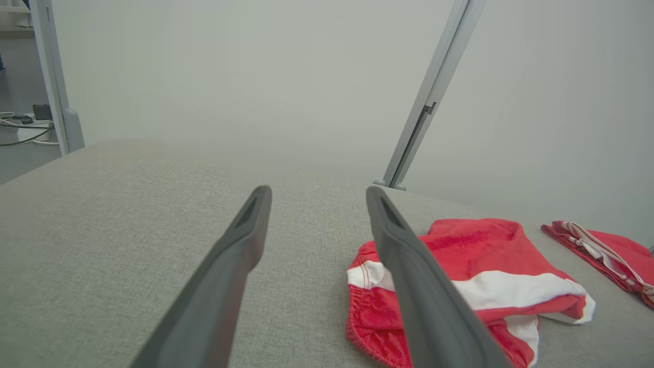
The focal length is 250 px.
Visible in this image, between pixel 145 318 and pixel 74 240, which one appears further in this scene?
pixel 74 240

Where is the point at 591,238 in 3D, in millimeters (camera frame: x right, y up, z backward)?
(462, -107, -411)

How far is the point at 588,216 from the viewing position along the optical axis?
31.83 inches

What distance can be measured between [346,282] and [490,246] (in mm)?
170

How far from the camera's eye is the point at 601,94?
2.076ft

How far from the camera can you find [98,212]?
264mm

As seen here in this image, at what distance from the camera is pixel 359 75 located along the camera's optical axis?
646 mm

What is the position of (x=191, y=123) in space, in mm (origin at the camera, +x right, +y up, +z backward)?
(-393, 156, -727)

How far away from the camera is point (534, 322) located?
24.3 centimetres

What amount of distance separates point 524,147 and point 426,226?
0.572 meters

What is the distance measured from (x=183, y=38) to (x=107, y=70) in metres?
0.253

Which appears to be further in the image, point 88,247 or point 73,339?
point 88,247

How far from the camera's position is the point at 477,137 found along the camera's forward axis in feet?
2.337

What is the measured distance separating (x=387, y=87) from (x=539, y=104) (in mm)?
420

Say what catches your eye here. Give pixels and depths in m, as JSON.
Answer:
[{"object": "garment", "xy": [475, 246], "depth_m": 0.275}]

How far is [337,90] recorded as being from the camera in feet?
2.184

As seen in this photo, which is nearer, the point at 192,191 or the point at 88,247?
the point at 88,247

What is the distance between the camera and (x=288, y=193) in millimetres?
375
